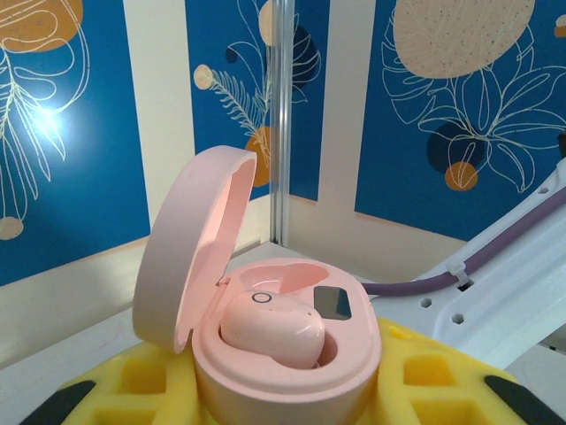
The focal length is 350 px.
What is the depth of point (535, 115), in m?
0.603
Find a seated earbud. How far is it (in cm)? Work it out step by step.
Location: (274, 325)
Opposite edges: (226, 308), (323, 344)
Apparent size = √((323 - 226)² + (344 - 308)²) = 103 px
Physical size ≈ 2.1 cm
Depth = focal length · physical size / apparent size = 350 · 2.1 / 103 = 7.1 cm
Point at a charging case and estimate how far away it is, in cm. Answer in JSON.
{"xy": [183, 289], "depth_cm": 6.1}
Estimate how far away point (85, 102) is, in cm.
56.7
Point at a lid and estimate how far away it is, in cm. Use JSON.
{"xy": [191, 243], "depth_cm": 6.0}
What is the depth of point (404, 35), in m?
0.705
